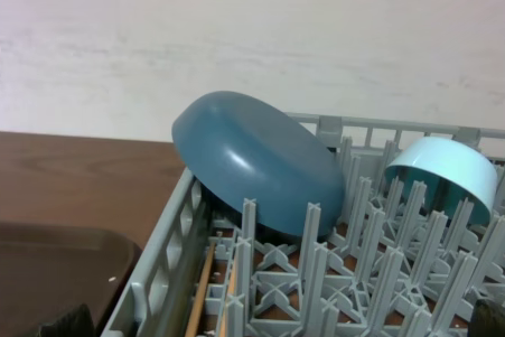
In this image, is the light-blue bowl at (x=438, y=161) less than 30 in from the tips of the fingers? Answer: Yes.
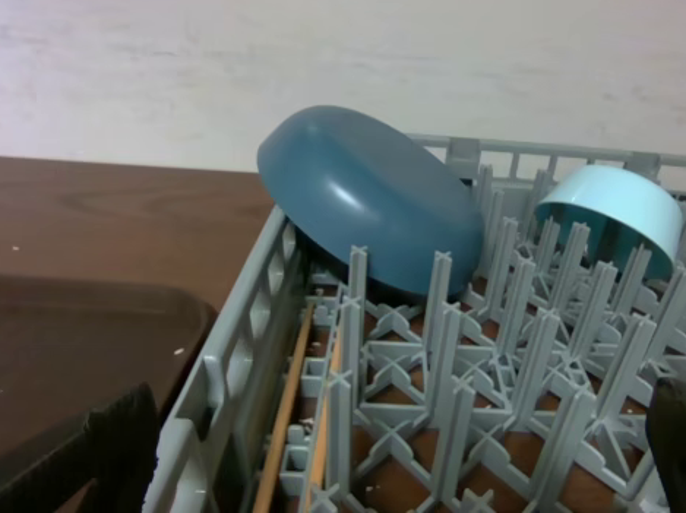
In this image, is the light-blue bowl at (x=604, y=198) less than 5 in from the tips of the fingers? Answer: No.
